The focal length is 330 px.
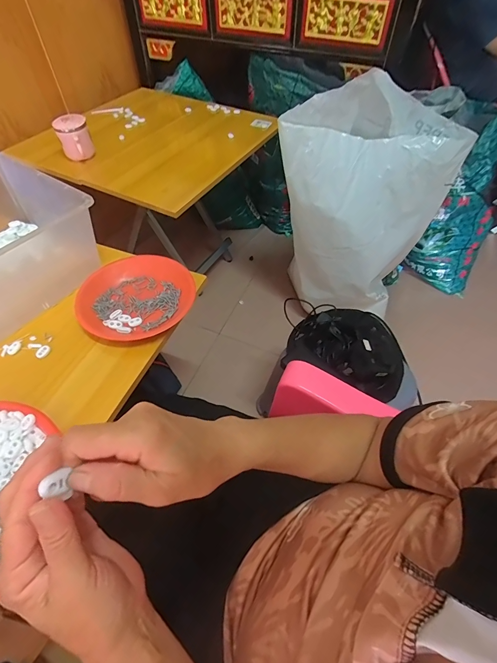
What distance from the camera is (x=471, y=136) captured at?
0.751 m

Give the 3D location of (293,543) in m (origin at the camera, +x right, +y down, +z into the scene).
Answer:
(0.043, 0.201, 0.314)

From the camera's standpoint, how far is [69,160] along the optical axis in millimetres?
855

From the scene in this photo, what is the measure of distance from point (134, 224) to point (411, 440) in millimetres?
1027

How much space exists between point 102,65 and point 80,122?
456 millimetres

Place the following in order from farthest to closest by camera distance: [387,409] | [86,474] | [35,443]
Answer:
1. [387,409]
2. [35,443]
3. [86,474]

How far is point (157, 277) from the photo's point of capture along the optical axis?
61.1cm

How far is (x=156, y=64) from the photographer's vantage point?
1146mm

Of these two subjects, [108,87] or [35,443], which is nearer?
[35,443]

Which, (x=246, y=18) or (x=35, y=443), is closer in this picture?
(x=35, y=443)

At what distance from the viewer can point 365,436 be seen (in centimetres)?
35.9

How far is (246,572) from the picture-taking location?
1.074ft

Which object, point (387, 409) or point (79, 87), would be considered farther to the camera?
point (79, 87)

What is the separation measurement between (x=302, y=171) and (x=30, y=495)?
817 mm

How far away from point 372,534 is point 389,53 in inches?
45.85

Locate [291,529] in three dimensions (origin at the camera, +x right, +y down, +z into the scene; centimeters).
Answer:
(4.5, 20.5, 34.3)

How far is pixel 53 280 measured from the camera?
2.103 ft

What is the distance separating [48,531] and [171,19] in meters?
1.369

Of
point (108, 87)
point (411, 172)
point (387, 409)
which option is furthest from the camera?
point (108, 87)

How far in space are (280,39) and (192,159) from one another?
1.411 ft

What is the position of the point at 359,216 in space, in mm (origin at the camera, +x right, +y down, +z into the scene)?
(284, -293, 846)

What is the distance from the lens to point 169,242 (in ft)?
3.673

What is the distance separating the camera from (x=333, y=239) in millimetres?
911
